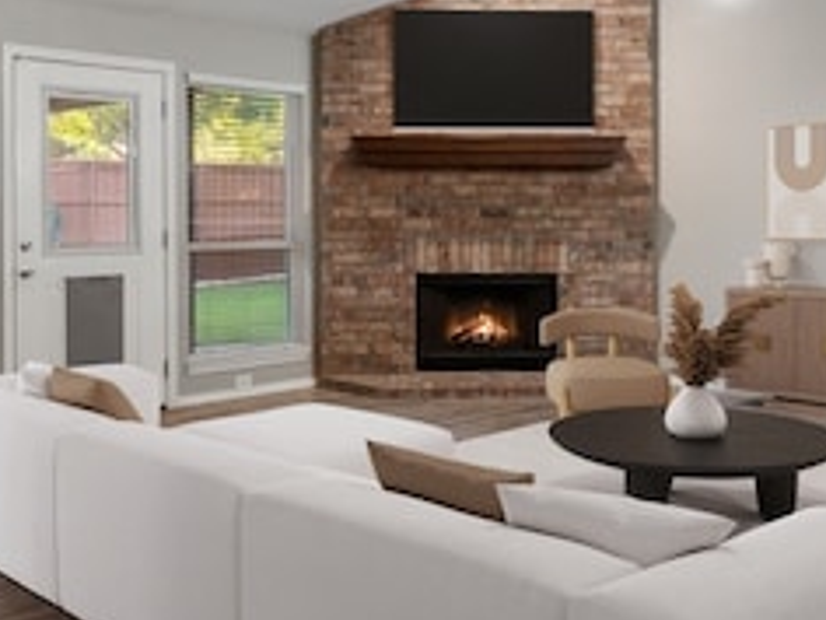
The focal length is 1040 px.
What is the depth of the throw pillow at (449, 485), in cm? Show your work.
Endpoints: (365, 446), (534, 482)
Real size ≈ 37.2 cm
Apparent size = √((534 − 365)² + (482 − 446)²) = 173 px
Distance = focal length × real size / apparent size = 1040 × 37.2 / 173 = 223.6 cm
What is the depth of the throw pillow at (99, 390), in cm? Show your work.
Endpoints: (44, 382), (141, 411)
Real size ≈ 32.9 cm
Apparent size = √((141 − 44)² + (411 − 382)²) = 101 px
Distance = focal length × real size / apparent size = 1040 × 32.9 / 101 = 338.8 cm
